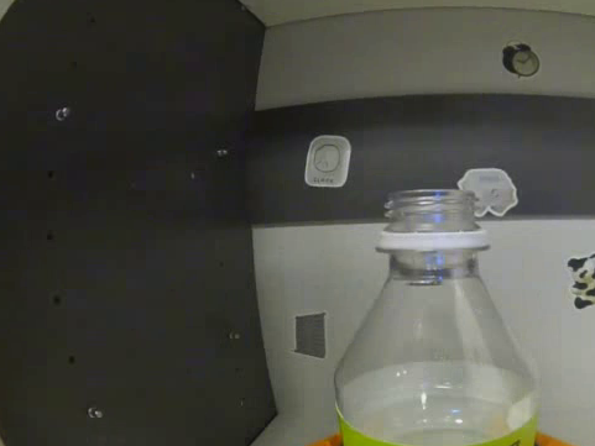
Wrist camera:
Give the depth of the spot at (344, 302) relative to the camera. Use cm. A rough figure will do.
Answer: I'd say 31 cm.
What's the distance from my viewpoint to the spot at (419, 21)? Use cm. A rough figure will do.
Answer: About 30 cm from the camera.
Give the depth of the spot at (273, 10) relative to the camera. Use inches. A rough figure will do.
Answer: Depth: 13 in.
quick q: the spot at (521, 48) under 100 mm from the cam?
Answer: No
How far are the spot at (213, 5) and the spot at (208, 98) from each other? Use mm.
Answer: I'd say 91 mm.
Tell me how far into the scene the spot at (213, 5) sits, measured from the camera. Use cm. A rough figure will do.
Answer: Approximately 27 cm.
